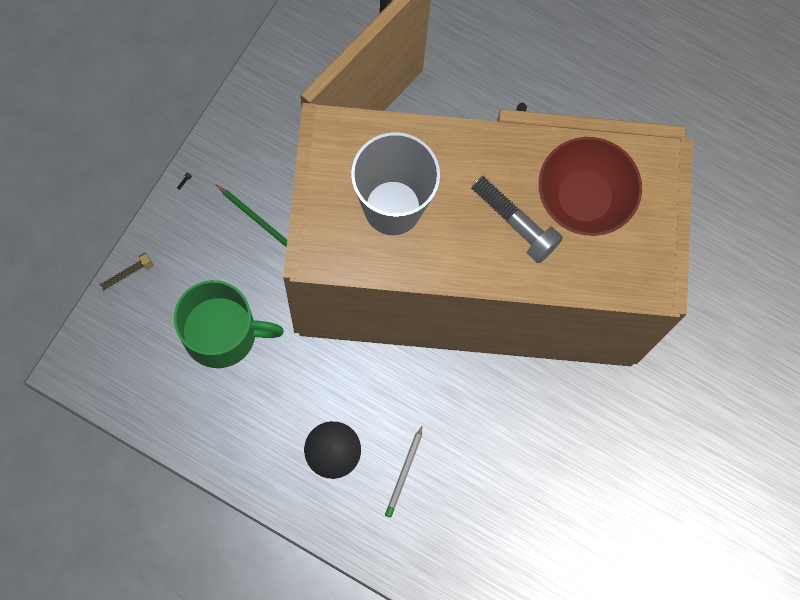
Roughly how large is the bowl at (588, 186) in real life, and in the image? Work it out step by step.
Actual size ≈ 10.6 cm
Endpoints: (538, 186), (641, 186)
Size in pixels = 641 − 538 = 103 px
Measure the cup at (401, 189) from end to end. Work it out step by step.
Actual size ≈ 9.5 cm
Endpoints: (379, 135), (415, 224)
Size in pixels = √((415 − 379)² + (224 − 135)²) = 96 px
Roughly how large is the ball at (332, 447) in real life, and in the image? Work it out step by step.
Actual size ≈ 6.5 cm
Endpoints: (332, 421), (332, 478)
Size in pixels = 478 − 421 = 57 px
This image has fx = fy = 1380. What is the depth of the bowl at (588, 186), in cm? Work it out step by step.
Distance from the camera = focal length × actual size / size in pixels = 1380 × 10.6 / 103 = 142.0 cm
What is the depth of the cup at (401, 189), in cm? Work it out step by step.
Distance from the camera = focal length × actual size / size in pixels = 1380 × 9.5 / 96 = 136.6 cm
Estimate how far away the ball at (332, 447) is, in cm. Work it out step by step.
Distance from the camera = focal length × actual size / size in pixels = 1380 × 6.5 / 57 = 157.4 cm
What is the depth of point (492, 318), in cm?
149.7
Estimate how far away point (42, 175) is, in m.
2.644
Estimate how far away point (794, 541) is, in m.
1.627
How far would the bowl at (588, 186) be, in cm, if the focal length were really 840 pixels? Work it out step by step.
Distance from the camera = focal length × actual size / size in pixels = 840 × 10.6 / 103 = 86.4 cm
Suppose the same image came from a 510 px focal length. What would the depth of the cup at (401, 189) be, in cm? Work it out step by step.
Distance from the camera = focal length × actual size / size in pixels = 510 × 9.5 / 96 = 50.5 cm
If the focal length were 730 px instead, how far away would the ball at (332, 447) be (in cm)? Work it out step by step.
Distance from the camera = focal length × actual size / size in pixels = 730 × 6.5 / 57 = 83.2 cm
